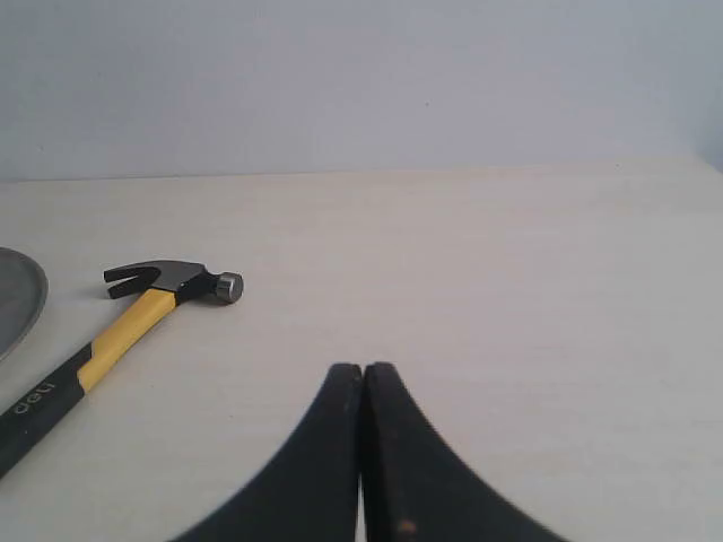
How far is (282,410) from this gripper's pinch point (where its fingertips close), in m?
0.253

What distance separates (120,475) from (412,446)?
0.296 meters

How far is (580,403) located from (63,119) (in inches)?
24.82

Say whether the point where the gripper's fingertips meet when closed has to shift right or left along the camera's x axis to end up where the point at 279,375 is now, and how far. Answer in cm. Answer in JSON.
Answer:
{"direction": "left", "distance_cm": 5.5}

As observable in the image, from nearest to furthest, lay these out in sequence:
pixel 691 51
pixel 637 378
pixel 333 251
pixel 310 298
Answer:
pixel 637 378 < pixel 310 298 < pixel 333 251 < pixel 691 51

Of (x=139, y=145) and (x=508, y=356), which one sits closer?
(x=508, y=356)

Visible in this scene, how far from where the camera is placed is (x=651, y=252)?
0.504 metres

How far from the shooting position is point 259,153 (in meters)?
0.682

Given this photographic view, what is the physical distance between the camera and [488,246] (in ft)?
1.716

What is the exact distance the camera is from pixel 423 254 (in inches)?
20.30

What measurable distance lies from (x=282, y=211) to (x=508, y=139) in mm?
283

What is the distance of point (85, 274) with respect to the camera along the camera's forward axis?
50.5 centimetres

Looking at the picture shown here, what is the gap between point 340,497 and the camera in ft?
0.228

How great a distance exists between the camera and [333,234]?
556 mm

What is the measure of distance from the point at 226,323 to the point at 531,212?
33.0 cm

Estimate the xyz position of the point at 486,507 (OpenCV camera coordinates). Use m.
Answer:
(0.015, 0.031, 0.068)

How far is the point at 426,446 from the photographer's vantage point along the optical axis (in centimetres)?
8.3

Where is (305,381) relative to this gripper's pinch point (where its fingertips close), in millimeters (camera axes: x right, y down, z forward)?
(-36, 58, 259)

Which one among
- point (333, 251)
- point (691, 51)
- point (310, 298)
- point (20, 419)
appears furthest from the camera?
point (691, 51)

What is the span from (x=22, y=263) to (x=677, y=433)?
52.4 cm

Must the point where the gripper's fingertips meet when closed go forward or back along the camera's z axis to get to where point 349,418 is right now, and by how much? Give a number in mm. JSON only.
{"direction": "back", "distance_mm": 28}

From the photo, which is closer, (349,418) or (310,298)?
(349,418)

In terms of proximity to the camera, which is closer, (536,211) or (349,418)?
(349,418)

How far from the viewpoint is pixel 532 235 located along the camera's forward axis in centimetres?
53.9

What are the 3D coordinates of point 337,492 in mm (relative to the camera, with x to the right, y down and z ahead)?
(-3, 31, 71)

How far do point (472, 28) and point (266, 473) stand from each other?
0.603 metres

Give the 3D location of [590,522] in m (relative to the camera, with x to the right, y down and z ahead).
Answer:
(0.118, 0.140, 0.289)
